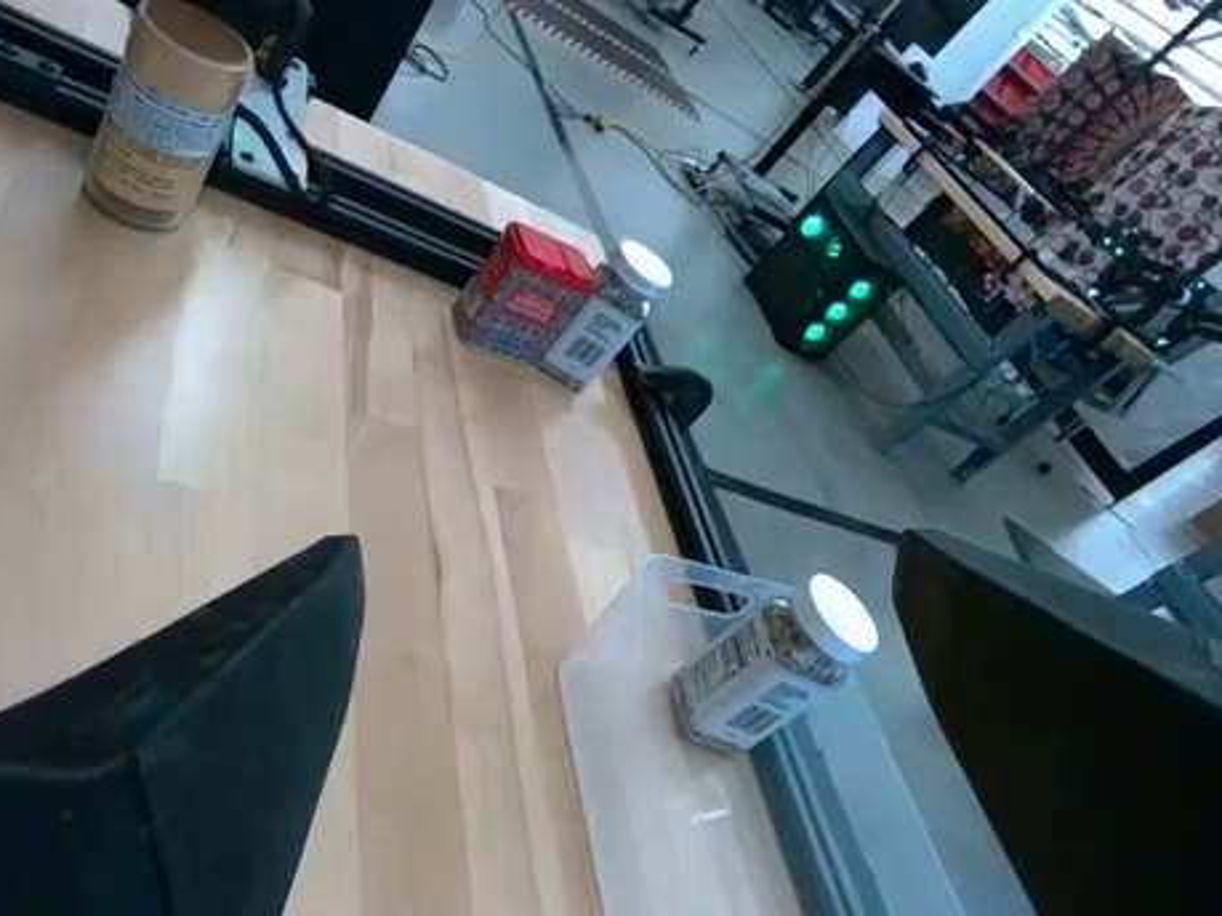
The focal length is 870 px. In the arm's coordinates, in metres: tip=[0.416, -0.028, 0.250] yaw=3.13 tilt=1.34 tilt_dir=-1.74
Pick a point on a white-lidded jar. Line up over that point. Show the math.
White-lidded jar: at (773, 661)
Where the gripper would land: below the image
Offset right in the image ≈ 0.225 m
Offset up in the image ≈ 0.196 m
Image right, in the arm's axes = (cos(yaw), sin(yaw)) = (cos(3.13), sin(3.13)) = (-1.000, 0.012)
Image up, in the arm's axes = (-sin(yaw), cos(yaw)) = (-0.012, -1.000)
Move = offset right × image right + offset up × image up = 0.225 × (-1.000, 0.012) + 0.196 × (-0.012, -1.000) = (-0.227, -0.193) m
Target = tip + move = (0.416, -0.028) + (-0.227, -0.193) = (0.189, -0.221) m
Length of the move = √((-0.227)² + (-0.193)²) = 0.298 m
Lined up before the move (within 0.02 m)? 0.298 ≥ 0.02, so no
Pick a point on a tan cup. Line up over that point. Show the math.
Tan cup: at (177, 89)
Where the gripper would land: below the image
Offset right in the image ≈ -0.142 m
Offset up in the image ≈ 0.379 m
Image right, in the arm's axes = (cos(yaw), sin(yaw)) = (cos(3.13), sin(3.13)) = (-1.000, 0.012)
Image up, in the arm's axes = (-sin(yaw), cos(yaw)) = (-0.012, -1.000)
Move = offset right × image right + offset up × image up = -0.142 × (-1.000, 0.012) + 0.379 × (-0.012, -1.000) = (0.137, -0.381) m
Target = tip + move = (0.416, -0.028) + (0.137, -0.381) = (0.553, -0.409) m
Length of the move = √(0.137² + (-0.381)²) = 0.405 m
Lined up before the move (within 0.02 m)? 0.405 ≥ 0.02, so no
